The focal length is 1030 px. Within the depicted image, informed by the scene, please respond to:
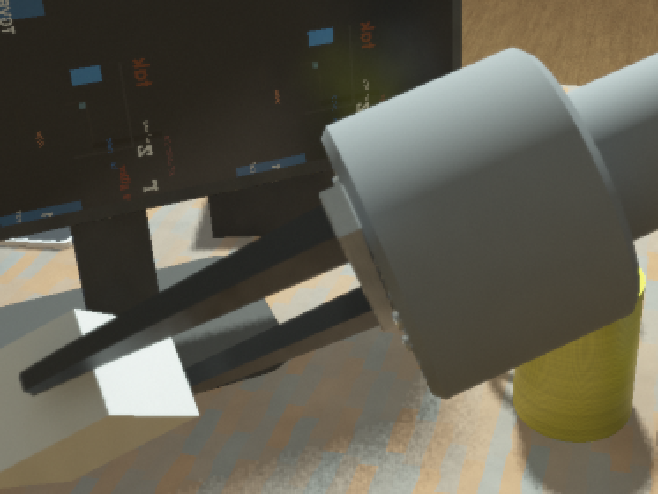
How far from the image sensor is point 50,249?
3.197ft

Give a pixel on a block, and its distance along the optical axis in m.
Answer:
(59, 417), 0.263 m

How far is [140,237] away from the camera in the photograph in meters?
0.807

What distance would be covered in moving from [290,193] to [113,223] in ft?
0.658

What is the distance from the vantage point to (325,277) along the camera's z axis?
90.6 cm

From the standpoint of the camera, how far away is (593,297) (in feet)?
0.841

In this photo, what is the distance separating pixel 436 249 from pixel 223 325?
0.606 meters

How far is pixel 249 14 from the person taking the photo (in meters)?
0.738

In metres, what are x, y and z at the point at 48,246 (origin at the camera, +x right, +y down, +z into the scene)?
(-0.254, -0.002, 0.973)

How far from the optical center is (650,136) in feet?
0.861

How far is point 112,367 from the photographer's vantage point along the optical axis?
27.0cm

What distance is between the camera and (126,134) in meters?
0.751

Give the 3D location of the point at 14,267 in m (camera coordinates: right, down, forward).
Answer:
(-0.277, 0.016, 0.952)
